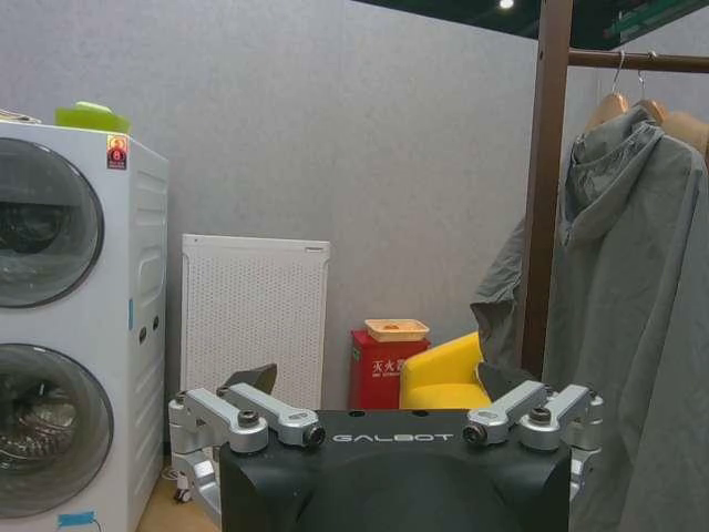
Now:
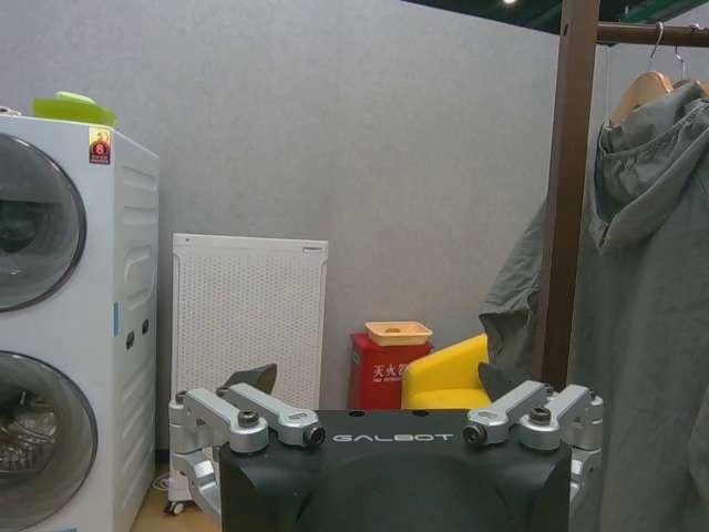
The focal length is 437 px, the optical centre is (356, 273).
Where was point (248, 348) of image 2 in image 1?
[253, 343]
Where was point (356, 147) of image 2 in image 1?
[355, 152]
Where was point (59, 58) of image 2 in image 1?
[73, 67]
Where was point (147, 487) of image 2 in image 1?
[157, 476]
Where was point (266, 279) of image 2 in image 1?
[270, 278]
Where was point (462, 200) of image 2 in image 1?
[458, 201]
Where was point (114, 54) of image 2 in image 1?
[125, 64]
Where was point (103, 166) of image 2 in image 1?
[120, 171]
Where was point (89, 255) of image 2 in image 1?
[106, 255]
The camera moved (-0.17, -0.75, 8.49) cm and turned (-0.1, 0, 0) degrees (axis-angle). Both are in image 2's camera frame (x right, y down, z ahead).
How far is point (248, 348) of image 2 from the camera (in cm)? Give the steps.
In image 1: (253, 343)
Lens distortion: small
Without the rotation = (253, 343) rotated by (0.1, 0, 0) degrees = (253, 342)
Parallax in y = 342 − 348 = -6 px, too small to triangulate
Depth ≈ 162.2 cm
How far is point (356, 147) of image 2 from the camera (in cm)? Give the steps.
In image 1: (355, 152)
Lens distortion: small
Without the rotation = (355, 152) rotated by (0.1, 0, 0) degrees = (355, 151)
Parallax in y = 151 − 147 = 4 px, too small to triangulate
Depth ≈ 205.4 cm
